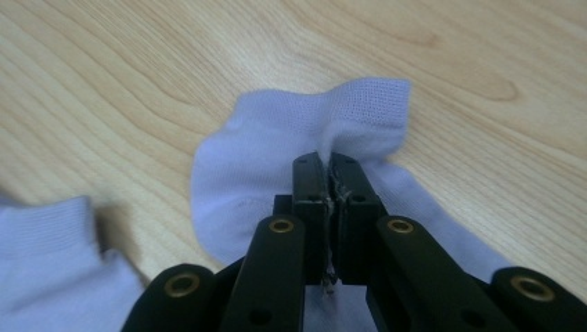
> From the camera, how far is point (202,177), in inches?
I'd say 4.0 in.
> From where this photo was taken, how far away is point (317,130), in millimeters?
It's 109 mm away.
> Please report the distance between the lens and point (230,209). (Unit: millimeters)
98 mm, roughly.
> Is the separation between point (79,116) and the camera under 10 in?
Yes
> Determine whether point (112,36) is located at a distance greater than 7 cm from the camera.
Yes
